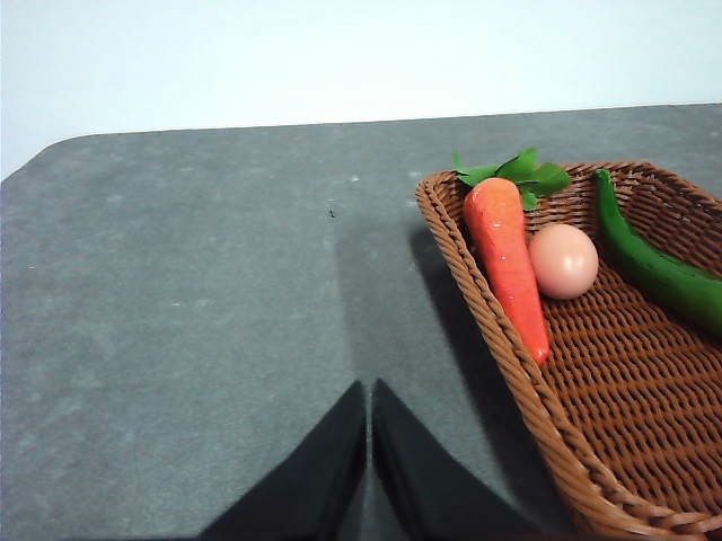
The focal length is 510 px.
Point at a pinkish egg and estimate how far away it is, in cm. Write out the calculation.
Pixel: (563, 260)
Endpoints: (555, 224), (575, 298)
Size in the image = √((575 − 555)² + (298 − 224)²) = 77 px
Physical size ≈ 5.2 cm
Distance = focal length × physical size ÷ size in the image = 510 × 5.2 ÷ 77 = 34.4 cm
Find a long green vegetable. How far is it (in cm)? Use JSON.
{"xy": [660, 271], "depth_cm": 32.1}
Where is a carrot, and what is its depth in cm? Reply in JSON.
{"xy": [508, 254], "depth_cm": 31.8}
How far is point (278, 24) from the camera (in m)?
0.635
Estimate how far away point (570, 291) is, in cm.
31.7
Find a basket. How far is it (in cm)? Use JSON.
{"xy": [609, 383], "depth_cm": 27.5}
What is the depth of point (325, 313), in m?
0.353
